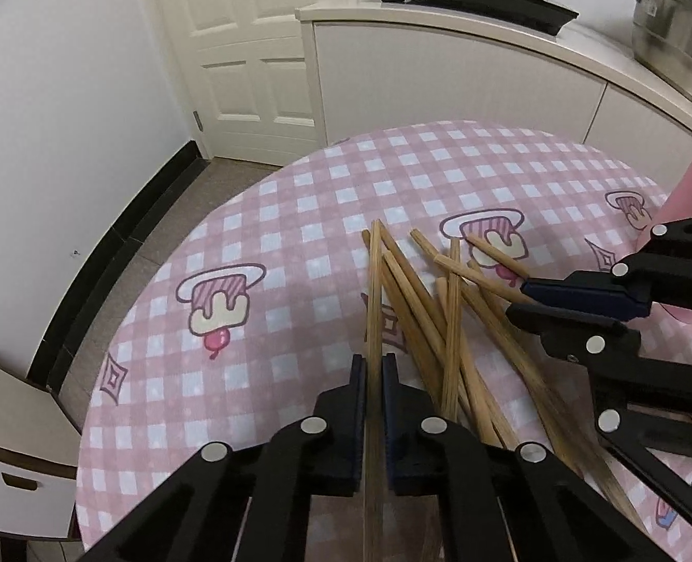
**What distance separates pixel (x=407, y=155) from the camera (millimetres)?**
approximately 208mm

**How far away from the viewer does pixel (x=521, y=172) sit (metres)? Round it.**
approximately 0.19m

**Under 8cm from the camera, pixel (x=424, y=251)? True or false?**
false

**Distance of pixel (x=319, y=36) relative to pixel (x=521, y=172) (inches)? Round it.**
approximately 13in

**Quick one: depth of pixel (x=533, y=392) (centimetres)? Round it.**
approximately 12cm

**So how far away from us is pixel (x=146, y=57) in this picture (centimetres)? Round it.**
approximately 90cm

